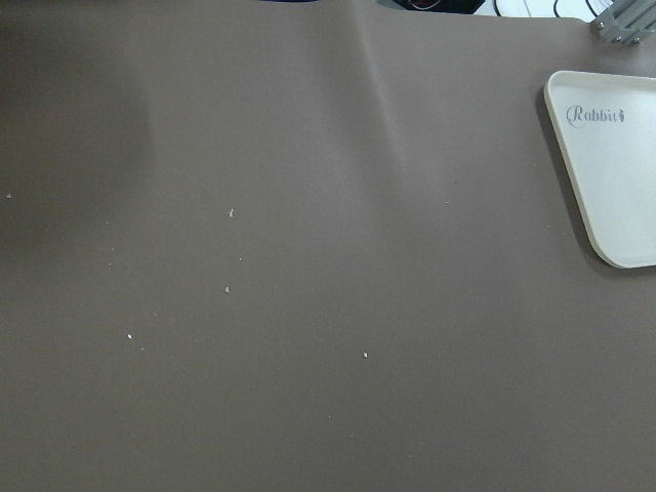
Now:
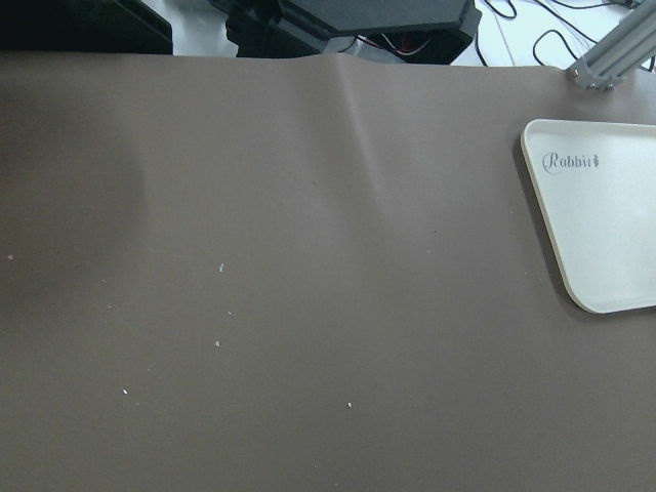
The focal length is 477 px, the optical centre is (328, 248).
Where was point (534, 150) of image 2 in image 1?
[558, 102]
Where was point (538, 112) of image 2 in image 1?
[562, 64]
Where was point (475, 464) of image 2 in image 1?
[496, 421]
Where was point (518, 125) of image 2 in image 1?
[541, 76]
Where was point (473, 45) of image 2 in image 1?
[489, 2]
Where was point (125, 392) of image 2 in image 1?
[130, 336]
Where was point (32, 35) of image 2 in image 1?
out of view
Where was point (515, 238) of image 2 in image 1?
[537, 191]
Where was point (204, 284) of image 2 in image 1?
[213, 228]
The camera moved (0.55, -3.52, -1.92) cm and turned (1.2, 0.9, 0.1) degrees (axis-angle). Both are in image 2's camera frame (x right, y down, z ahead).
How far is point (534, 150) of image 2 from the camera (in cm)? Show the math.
In image 1: (558, 102)
Lens distortion: small
Without the rotation = (558, 102) rotated by (-1.2, -0.9, -0.1) degrees = (547, 113)
Shift in y = 113 - 150 = -37 px
Pixels from centre = 113 - 248 = -135 px
Depth = (focal length * move down - pixels from centre * move ahead) / shift = (477 * (-3.52) - (-135) * (-1.92)) / (-37) = (-1679.04 - 259.2) / (-37) = -1938.24 / (-37) = 52.4 cm
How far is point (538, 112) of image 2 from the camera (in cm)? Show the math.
In image 1: (562, 64)
Lens distortion: small
Without the rotation = (562, 64) rotated by (-1.2, -0.9, -0.1) degrees = (551, 76)
Shift in y = 76 - 112 = -36 px
Pixels from centre = 76 - 248 = -172 px
Depth = (focal length * move down - pixels from centre * move ahead) / shift = (477 * (-3.52) - (-172) * (-1.92)) / (-36) = (-1679.04 - 330.24) / (-36) = -2009.28 / (-36) = 55.8 cm
